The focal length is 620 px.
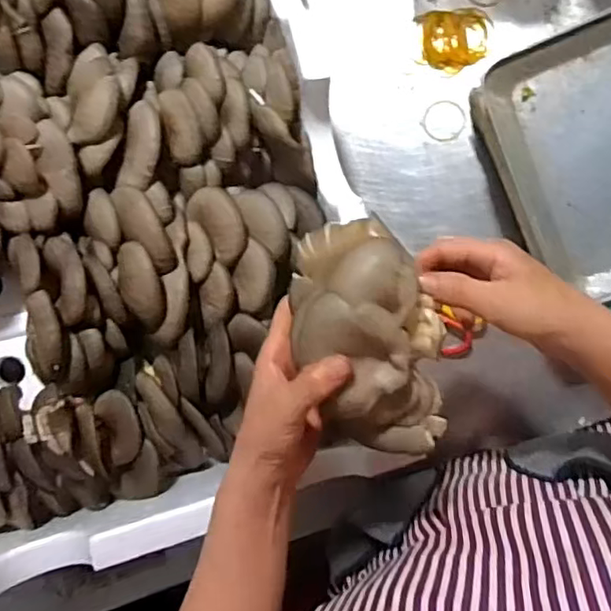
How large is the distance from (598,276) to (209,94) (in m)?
0.379

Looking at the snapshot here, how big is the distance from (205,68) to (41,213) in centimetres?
18.8

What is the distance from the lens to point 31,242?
544 millimetres

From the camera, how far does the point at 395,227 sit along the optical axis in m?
0.678

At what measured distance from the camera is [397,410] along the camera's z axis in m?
0.428

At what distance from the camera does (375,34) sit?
2.223 ft

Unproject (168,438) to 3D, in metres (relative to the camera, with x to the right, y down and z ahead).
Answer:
(-0.121, 0.119, 0.566)

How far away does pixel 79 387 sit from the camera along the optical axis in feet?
1.849

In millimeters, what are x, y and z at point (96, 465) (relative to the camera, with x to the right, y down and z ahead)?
(-180, 139, 556)

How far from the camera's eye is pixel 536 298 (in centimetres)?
41.0

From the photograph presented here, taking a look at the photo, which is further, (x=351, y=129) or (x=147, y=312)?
(x=351, y=129)

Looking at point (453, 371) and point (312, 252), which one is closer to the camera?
point (312, 252)

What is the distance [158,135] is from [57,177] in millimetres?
90

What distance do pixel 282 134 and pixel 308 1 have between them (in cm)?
25.0

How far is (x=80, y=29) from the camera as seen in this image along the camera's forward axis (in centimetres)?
55.6

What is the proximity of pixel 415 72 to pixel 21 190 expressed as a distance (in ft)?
1.326

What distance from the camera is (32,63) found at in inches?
22.40

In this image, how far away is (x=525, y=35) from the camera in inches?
24.85

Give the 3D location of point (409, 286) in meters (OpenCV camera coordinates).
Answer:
(0.069, -0.012, 0.405)

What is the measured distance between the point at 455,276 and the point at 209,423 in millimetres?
277

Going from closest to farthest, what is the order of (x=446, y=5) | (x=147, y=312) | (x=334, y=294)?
(x=334, y=294), (x=147, y=312), (x=446, y=5)

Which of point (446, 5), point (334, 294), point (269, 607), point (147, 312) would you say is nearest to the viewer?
point (334, 294)

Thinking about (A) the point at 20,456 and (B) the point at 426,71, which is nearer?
(A) the point at 20,456
